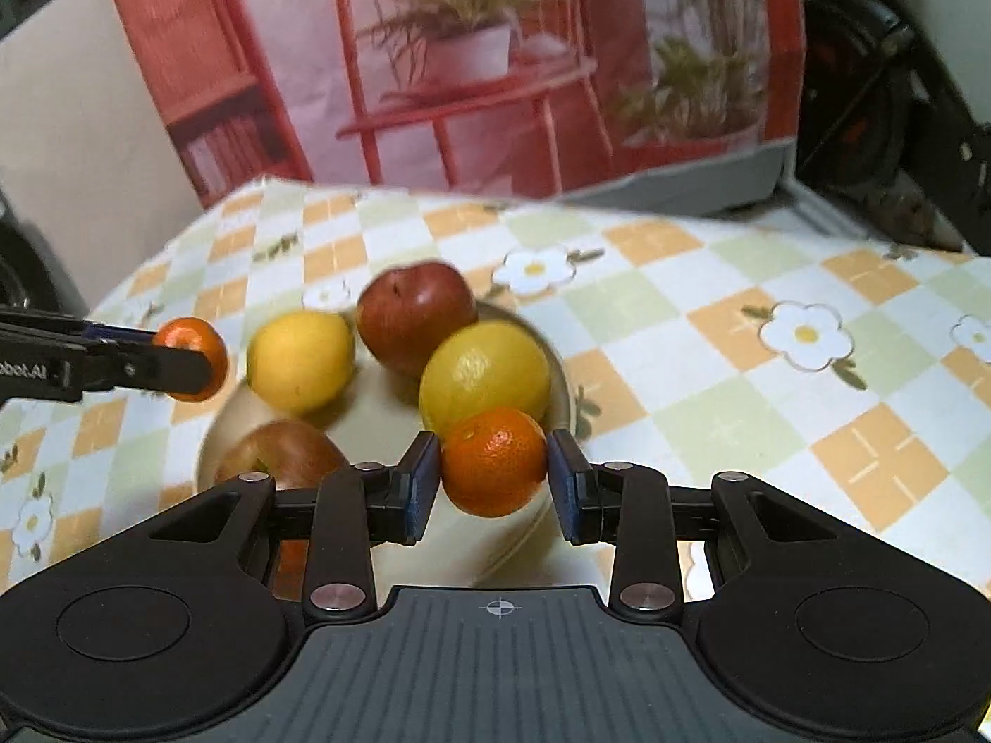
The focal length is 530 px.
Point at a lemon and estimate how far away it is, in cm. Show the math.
Location: (483, 381)
Endpoints: (418, 394), (548, 361)
Size in pixels = √((548 − 418)² + (394 − 361)²) = 134 px
Real size ≈ 5.7 cm
Depth = focal length × real size / size in pixels = 530 × 5.7 / 134 = 22.5 cm
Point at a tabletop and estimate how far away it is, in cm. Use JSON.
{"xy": [765, 390], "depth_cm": 23.5}
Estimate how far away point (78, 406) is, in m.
0.343
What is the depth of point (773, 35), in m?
0.847
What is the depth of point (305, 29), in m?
0.686
